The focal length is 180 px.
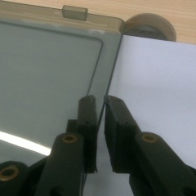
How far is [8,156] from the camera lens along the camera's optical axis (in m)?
0.11

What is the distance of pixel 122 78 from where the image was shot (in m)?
0.13

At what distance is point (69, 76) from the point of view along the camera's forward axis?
0.13 metres

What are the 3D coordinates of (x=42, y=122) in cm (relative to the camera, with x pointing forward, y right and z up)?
(11.9, -3.8, -1.6)

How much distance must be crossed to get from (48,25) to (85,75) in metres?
0.06

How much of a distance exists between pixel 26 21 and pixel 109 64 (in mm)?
85

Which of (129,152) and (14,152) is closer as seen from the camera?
(129,152)

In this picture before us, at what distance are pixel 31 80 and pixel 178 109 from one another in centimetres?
10.8

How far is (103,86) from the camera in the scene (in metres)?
0.12

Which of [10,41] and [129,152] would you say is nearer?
[129,152]

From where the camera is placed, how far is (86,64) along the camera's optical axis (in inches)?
5.08

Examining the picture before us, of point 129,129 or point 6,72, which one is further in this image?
point 6,72

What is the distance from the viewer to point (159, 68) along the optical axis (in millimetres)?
135

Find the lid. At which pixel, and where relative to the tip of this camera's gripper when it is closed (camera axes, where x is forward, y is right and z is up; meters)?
(13,69), offset (0.023, -0.067, 0.031)

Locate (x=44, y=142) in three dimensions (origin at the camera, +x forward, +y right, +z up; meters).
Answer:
(0.113, -0.035, -0.029)

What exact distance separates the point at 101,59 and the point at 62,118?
55mm

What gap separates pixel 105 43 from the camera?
0.468ft

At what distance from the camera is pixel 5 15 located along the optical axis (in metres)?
0.15
